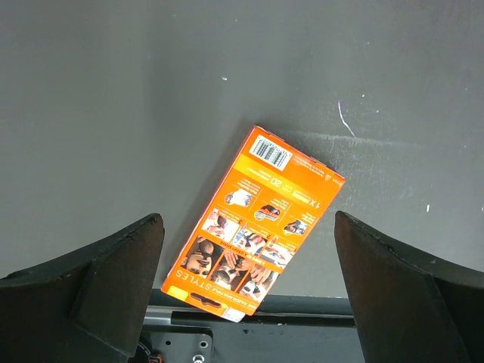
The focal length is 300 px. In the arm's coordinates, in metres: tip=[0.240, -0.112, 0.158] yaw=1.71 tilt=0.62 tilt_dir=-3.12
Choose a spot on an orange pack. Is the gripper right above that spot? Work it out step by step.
Orange pack: at (274, 193)
Going straight down, the gripper lands at: (238, 170)
Error right in the picture ≈ 0.033 m
Error up in the picture ≈ -0.022 m
Picture right, in the arm's axes = (cos(yaw), sin(yaw)) = (cos(1.71), sin(1.71)) = (-0.139, 0.990)
Picture up, in the arm's axes = (-sin(yaw), cos(yaw)) = (-0.990, -0.139)
Move = error right × picture right + error up × picture up = 0.033 × (-0.139, 0.990) + (-0.022) × (-0.990, -0.139) = (0.017, 0.036) m
Goal = tip + move = (0.240, -0.112) + (0.017, 0.036) = (0.257, -0.076) m
Length of the move = √(0.017² + 0.036²) = 0.040 m
Lined up (within 0.02 m)? 0.040 ≥ 0.02, so no
